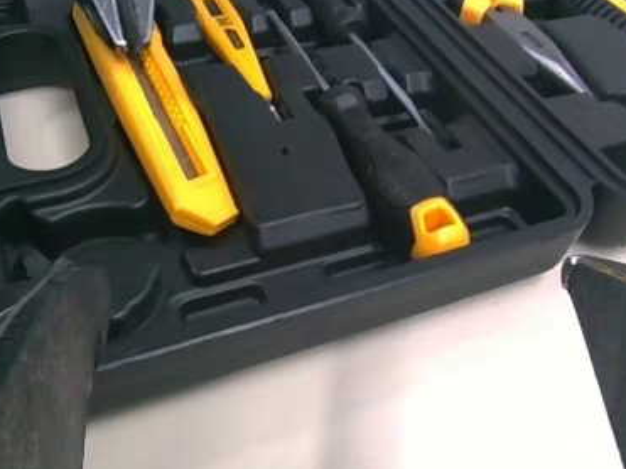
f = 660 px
| distant one of the spot at pixel column 127, row 9, the spot at pixel column 174, row 183 | spot at pixel column 127, row 9 |
| the spot at pixel column 145, row 150 z-depth (cm) | 21.7 |
| depth to the spot at pixel column 188, row 21 (cm) | 27.4 |
| the spot at pixel column 174, row 183 to the spot at pixel column 145, row 150 dist (cm) | 1.8 |
| the spot at pixel column 463, row 392 depth (from camera) (cm) | 19.1 |
